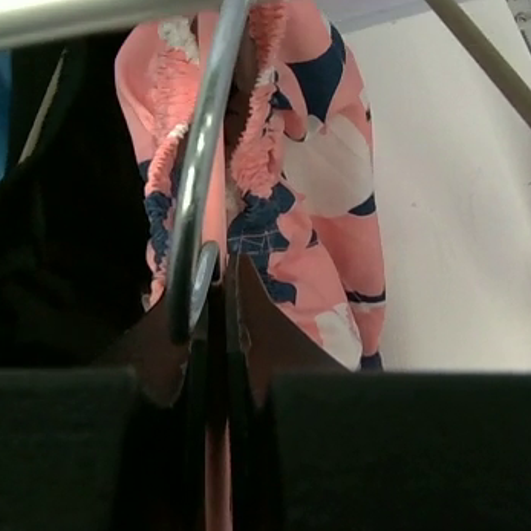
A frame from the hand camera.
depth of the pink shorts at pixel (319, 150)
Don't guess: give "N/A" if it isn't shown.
21.4 cm.
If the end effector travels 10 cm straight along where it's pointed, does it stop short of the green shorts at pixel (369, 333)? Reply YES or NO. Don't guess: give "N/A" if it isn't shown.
N/A
